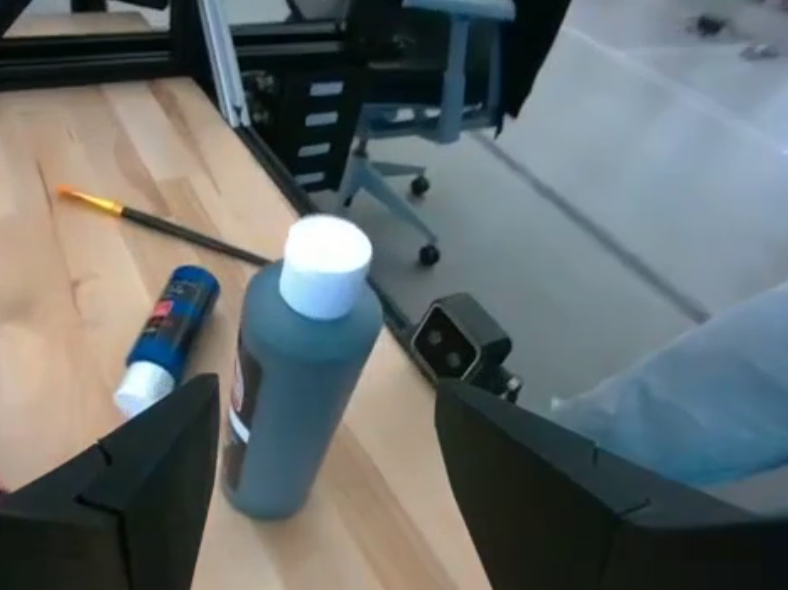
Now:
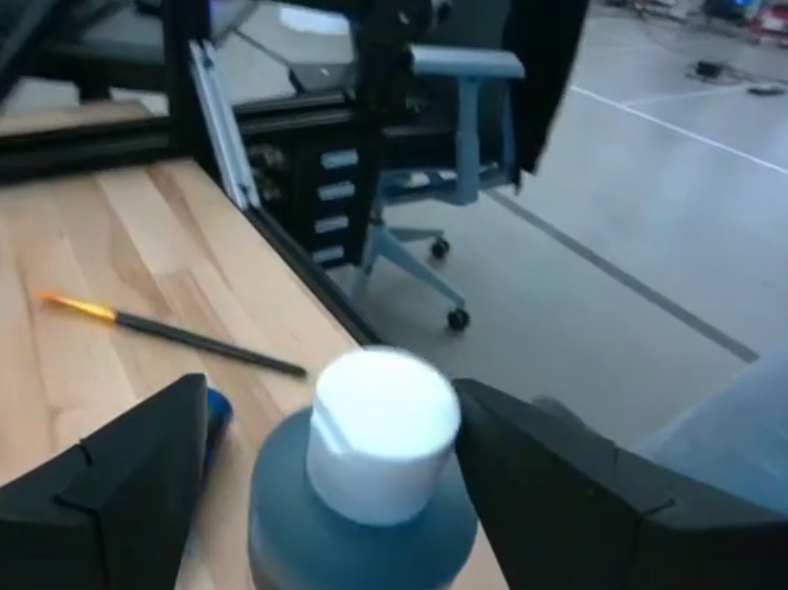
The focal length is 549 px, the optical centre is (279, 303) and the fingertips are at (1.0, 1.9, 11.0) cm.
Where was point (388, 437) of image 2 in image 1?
[327, 263]
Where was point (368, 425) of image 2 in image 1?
[316, 255]
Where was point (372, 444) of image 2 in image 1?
[319, 265]
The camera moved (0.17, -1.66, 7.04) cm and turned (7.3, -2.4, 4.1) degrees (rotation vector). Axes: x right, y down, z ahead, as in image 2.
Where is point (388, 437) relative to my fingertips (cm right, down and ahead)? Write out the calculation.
In image 1: (327, 263)
Lens distortion: small
Corrected for the turn = (327, 263) rotated by (-7.3, 2.4, -4.1) degrees = (350, 329)
Disparity in y = 329 - 437 = -108 px
Pixels from centre = 329 - 303 = 26 px
Depth = (focal length * move down - pixels from centre * move ahead) / disparity = (549 * (-1.66) - 26 * 7.04) / (-108) = (-911.34 - 183.04) / (-108) = -1094.38 / (-108) = 10.1 cm
Right of the camera = (x - centre x) * depth / focal length = (388 - 279) * 10.1 / 549 = 2.0 cm
Down from the camera = (y - centre y) * depth / focal length = (437 - 303) * 10.1 / 549 = 2.5 cm
Offset = (right, down, depth) - fingertips = (2.0, 2.5, 10.1) - (1.0, 1.9, 11.0) = (1.0, 0.6, -0.9) cm
Would the fingertips close on that exact spot? yes
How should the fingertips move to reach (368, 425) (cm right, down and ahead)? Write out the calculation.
In image 1: (316, 255)
Lens distortion: small
Corrected for the turn = (316, 255) rotated by (-7.3, 2.4, -4.1) degrees = (338, 322)
Disparity in y = 322 - 425 = -103 px
Pixels from centre = 322 - 303 = 19 px
Depth = (focal length * move down - pixels from centre * move ahead) / disparity = (549 * (-1.66) - 19 * 7.04) / (-103) = (-911.34 - 133.76) / (-103) = -1045.1 / (-103) = 10.1 cm
Right of the camera = (x - centre x) * depth / focal length = (368 - 279) * 10.1 / 549 = 1.6 cm
Down from the camera = (y - centre y) * depth / focal length = (425 - 303) * 10.1 / 549 = 2.2 cm
Offset = (right, down, depth) - fingertips = (1.6, 2.2, 10.1) - (1.0, 1.9, 11.0) = (0.6, 0.3, -0.9) cm
Would the fingertips close on that exact spot? yes
